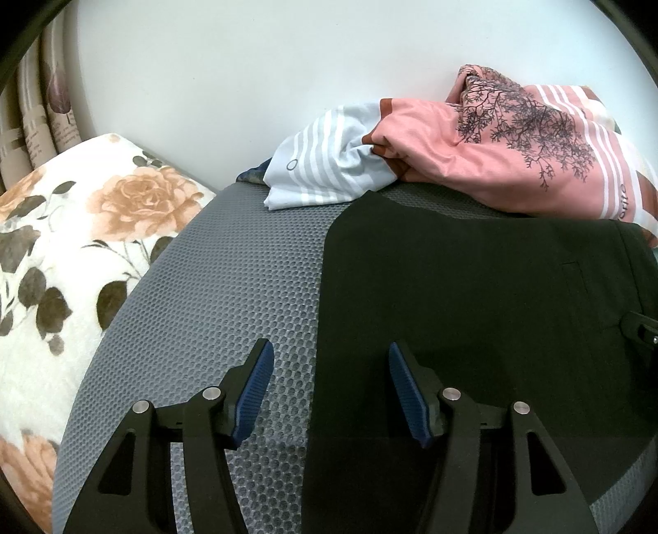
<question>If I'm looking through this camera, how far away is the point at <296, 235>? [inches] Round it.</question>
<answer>Around 9 in.</answer>
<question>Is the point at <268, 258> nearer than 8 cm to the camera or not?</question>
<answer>No</answer>
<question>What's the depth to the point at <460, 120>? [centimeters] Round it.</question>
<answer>Estimated at 22 cm.</answer>
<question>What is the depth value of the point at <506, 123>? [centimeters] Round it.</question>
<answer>That's 18 cm.</answer>
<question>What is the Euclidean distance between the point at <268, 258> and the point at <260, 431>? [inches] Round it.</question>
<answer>Somewhere around 5 in.</answer>
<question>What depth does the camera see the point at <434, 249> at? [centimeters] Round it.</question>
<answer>I'd say 15 cm.</answer>
